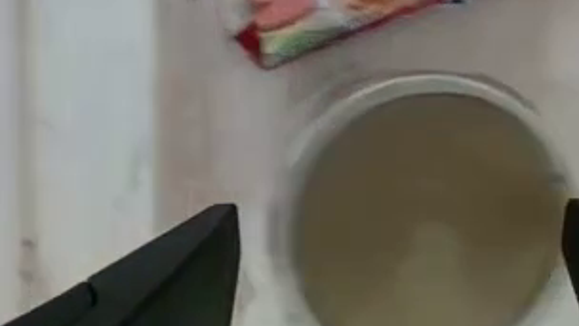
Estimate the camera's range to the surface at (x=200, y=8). around 0.213 metres
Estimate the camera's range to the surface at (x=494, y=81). around 0.217 metres
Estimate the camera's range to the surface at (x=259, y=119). around 0.220 metres
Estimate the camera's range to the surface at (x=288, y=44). around 0.194 metres
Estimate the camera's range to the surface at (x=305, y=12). around 0.186 metres
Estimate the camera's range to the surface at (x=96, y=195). around 0.225 metres
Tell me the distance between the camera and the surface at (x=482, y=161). around 0.113 metres
